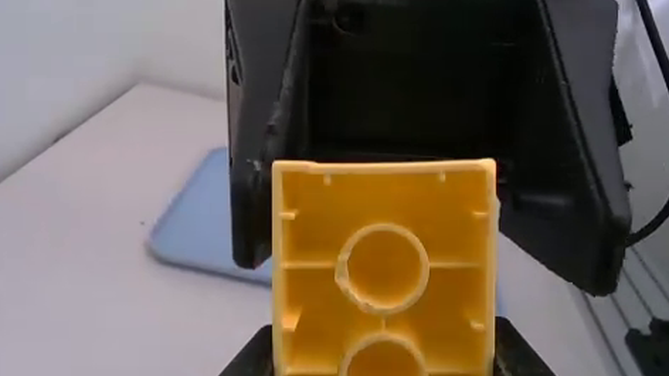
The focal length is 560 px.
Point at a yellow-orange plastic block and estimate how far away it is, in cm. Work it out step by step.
Position in the image: (386, 246)
Endpoints: (274, 323), (493, 323)
Apparent span = 493 - 274 = 219 px
True span ≈ 3.1 cm
Distance = focal length × true span / apparent span = 560 × 3.1 / 219 = 7.9 cm
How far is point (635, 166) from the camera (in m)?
0.931
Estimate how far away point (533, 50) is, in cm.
13.9
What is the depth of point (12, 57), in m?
0.600
